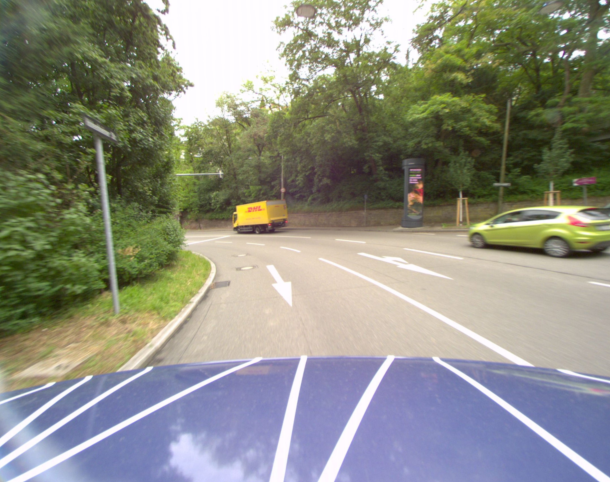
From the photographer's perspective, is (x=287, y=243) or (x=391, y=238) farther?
(x=287, y=243)

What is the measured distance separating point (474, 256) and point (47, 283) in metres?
10.9

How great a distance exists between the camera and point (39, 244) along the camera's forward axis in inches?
142

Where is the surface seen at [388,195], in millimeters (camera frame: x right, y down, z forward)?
(7679, -4219, 23493)

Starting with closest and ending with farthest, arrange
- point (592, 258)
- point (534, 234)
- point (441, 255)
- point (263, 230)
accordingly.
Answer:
point (592, 258), point (534, 234), point (441, 255), point (263, 230)

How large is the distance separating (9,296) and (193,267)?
577 centimetres

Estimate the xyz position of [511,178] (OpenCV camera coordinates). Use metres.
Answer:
(16.89, -5.10, 20.83)

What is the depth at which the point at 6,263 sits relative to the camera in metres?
2.91

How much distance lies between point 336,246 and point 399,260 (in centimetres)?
543

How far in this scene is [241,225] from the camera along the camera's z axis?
2883cm

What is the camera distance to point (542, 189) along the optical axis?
18.1m

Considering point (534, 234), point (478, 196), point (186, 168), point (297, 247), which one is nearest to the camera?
point (534, 234)

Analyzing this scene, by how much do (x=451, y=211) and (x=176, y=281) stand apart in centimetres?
2050

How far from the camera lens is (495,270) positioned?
690cm

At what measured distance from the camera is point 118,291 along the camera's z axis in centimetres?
570

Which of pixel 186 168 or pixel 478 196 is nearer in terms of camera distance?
pixel 478 196

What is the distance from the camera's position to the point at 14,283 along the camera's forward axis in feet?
10.4

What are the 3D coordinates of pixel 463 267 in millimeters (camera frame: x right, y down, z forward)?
(4558, 754, 7468)

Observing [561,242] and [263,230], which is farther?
[263,230]

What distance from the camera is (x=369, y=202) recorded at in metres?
24.3

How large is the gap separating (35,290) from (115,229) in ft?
8.59

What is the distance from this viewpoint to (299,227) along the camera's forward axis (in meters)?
29.2

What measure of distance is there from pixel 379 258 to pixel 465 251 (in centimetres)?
334
